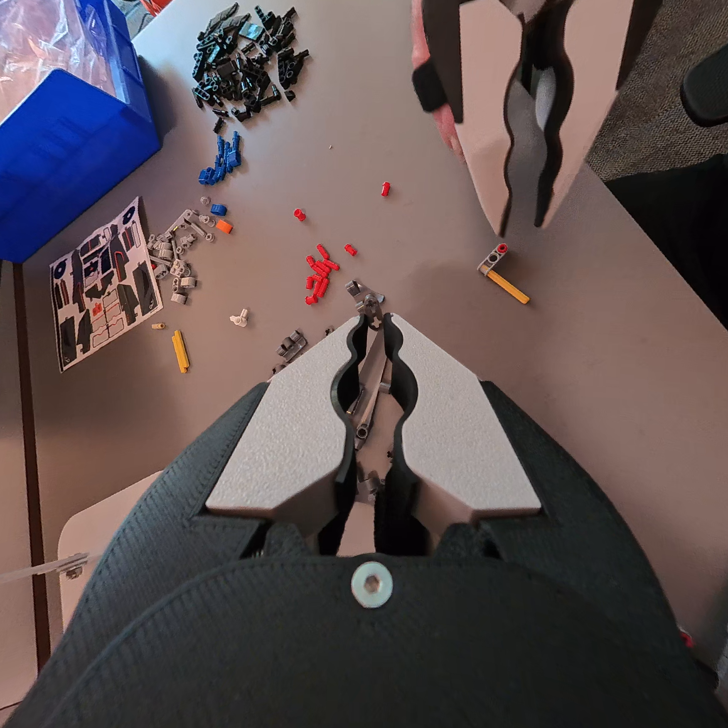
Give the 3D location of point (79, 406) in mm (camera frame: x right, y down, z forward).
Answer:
(-300, 44, 368)

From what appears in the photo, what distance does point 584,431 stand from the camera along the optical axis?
192mm

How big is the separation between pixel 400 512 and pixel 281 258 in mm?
227

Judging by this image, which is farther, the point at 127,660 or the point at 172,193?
the point at 172,193

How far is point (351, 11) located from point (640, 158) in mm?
962

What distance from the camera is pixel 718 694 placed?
0.482 feet

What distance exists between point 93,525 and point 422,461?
387mm

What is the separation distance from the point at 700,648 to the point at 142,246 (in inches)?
20.42

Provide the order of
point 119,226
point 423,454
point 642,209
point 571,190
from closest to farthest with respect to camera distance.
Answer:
point 423,454 < point 571,190 < point 642,209 < point 119,226

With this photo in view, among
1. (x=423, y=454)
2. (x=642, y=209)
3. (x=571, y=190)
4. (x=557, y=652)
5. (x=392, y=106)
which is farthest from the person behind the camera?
(x=642, y=209)

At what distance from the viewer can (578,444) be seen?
19.3 centimetres

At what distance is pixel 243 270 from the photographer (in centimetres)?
31.1

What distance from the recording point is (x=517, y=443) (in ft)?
0.247

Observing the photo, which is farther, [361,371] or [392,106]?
[392,106]

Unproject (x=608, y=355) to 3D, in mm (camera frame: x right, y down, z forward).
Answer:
(146, -5, 193)

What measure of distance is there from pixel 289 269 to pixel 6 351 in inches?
16.42

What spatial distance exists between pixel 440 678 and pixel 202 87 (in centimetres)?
50.4

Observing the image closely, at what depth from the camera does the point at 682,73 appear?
2.774 feet

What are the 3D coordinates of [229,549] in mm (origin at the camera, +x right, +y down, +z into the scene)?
(-23, 31, 59)

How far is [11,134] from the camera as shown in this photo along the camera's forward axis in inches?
12.51

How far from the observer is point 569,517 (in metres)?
0.061

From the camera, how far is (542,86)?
0.177 m
